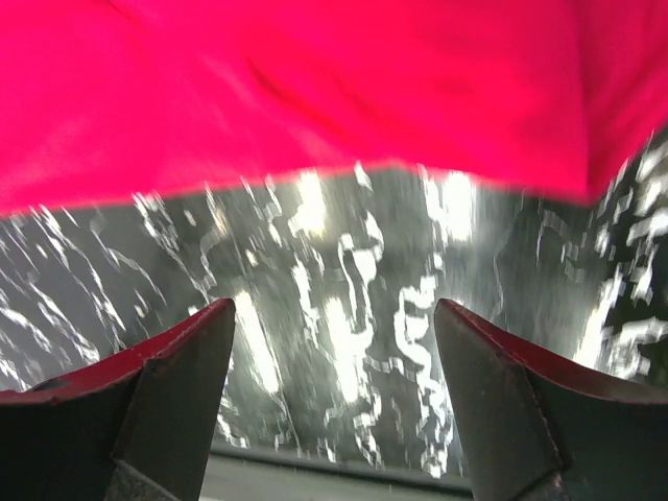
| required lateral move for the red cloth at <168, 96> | Left. |
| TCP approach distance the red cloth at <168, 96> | 12.2 cm. |
